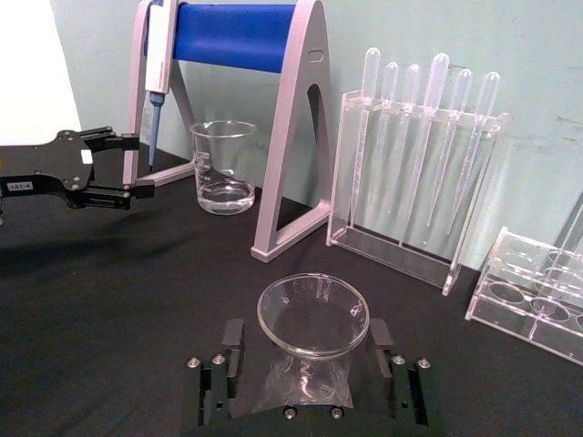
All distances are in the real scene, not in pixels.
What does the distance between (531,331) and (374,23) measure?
356 mm

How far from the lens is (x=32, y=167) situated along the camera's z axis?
315 mm

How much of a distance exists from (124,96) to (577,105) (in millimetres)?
803

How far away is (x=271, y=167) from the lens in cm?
39.5

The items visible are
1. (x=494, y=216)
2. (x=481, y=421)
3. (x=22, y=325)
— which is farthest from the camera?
(x=494, y=216)

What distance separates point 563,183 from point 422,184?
135 millimetres

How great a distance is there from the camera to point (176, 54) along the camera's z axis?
46.7cm

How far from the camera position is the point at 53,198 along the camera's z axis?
21.13 inches

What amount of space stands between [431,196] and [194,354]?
0.31 metres

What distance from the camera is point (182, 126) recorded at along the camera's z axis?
27.19 inches

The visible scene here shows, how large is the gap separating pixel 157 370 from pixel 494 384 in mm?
273

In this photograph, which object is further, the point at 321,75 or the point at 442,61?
the point at 321,75

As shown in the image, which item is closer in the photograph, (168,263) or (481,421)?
(481,421)

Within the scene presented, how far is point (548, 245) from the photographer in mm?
362

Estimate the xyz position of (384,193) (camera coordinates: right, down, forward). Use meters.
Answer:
(0.123, -0.033, 0.461)

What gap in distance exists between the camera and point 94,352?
0.981 feet

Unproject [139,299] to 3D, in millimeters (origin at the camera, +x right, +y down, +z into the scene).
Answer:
(-150, 81, 359)

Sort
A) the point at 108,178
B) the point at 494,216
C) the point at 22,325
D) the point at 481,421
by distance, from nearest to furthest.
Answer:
1. the point at 481,421
2. the point at 22,325
3. the point at 494,216
4. the point at 108,178

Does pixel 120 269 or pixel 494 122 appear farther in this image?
pixel 120 269

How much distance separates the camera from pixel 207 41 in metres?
0.43

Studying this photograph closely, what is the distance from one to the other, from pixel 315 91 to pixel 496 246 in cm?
24.9

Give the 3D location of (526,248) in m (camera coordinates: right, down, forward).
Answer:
(0.250, 0.032, 0.374)

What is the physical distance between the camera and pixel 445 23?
35.5 cm
